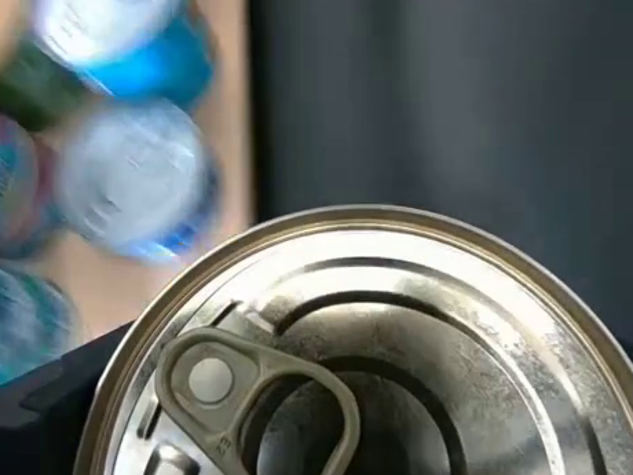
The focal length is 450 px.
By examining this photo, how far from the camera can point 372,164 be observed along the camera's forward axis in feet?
0.943

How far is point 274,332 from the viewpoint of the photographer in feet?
0.263

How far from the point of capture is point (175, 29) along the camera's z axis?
0.721 ft

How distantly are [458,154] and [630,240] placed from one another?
108 millimetres

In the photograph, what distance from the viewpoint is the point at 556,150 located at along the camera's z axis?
0.272 metres

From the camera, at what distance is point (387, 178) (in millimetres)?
284

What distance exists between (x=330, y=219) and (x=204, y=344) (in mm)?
29

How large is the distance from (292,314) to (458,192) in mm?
219

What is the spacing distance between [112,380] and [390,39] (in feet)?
0.973

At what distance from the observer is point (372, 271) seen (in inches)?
3.05

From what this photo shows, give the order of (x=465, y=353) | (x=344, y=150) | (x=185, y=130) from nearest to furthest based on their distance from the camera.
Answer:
1. (x=465, y=353)
2. (x=185, y=130)
3. (x=344, y=150)

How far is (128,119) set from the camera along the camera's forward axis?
23.3cm

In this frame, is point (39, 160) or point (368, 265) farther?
point (39, 160)

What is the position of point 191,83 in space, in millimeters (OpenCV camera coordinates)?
(-70, -86, 248)

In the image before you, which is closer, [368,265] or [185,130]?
[368,265]

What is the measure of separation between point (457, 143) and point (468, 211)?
0.147 ft

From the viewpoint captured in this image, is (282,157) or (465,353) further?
(282,157)

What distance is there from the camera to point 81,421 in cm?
6.5

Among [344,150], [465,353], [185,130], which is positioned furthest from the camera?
[344,150]

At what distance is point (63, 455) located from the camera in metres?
0.061

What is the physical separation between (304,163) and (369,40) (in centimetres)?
9.9

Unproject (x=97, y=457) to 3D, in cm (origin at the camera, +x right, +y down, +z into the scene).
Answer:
(-3.5, 3.5, 6.9)

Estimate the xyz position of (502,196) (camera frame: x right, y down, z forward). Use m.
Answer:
(0.112, -0.025, 0.271)
